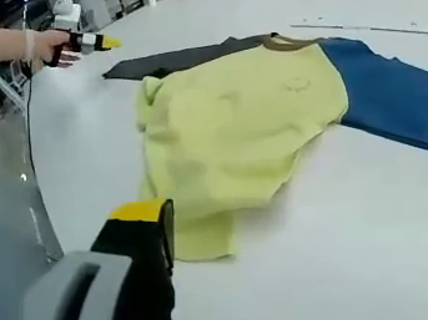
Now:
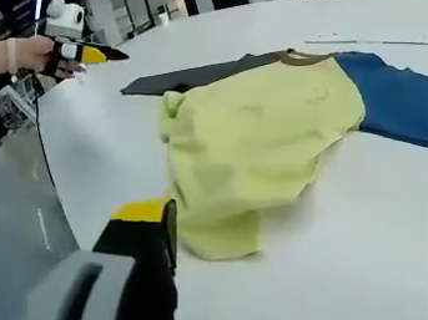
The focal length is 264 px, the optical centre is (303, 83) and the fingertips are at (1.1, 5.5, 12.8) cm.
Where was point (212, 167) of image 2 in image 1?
[186, 160]
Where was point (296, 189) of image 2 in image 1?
[271, 188]
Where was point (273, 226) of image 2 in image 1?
[244, 226]
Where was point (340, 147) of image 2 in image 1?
[319, 142]
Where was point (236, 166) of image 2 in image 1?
[210, 160]
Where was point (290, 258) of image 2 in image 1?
[267, 260]
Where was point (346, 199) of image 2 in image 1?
[324, 200]
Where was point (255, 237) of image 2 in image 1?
[227, 238]
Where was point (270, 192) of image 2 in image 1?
[243, 190]
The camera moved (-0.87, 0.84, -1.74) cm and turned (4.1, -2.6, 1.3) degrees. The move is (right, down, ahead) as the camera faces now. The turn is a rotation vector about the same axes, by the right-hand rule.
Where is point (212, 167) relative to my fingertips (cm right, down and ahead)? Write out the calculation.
Match in image 1: (186, 160)
Lens distortion: too large to triangulate
Estimated depth ~ 22.6 cm
Right of the camera ~ -8.5 cm
Down from the camera ~ 7.8 cm
Offset = (right, down, depth) - fingertips = (-8.5, 7.8, 22.6) - (1.1, 5.5, 12.8) = (-9.6, 2.3, 9.8) cm
Would the fingertips close on that exact spot? no
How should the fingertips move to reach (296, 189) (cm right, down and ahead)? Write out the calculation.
Match in image 1: (271, 188)
Lens distortion: small
Corrected for the turn = (271, 188) rotated by (-4.1, 2.6, -1.3) degrees = (285, 211)
Parallax in y = 211 - 189 = 22 px
Pixels from centre = 211 - 83 = 128 px
Depth = (focal length * move down - pixels from centre * move ahead) / parallax = (264 * 0.84 - 128 * (-1.74)) / 22 = (221.76 - (-222.72)) / 22 = 444.48 / 22 = 20.2 cm
Right of the camera ~ -0.6 cm
Down from the camera ~ 8.6 cm
Offset = (right, down, depth) - fingertips = (-0.6, 8.6, 20.2) - (1.1, 5.5, 12.8) = (-1.7, 3.1, 7.4) cm
Would the fingertips close on that exact spot? no
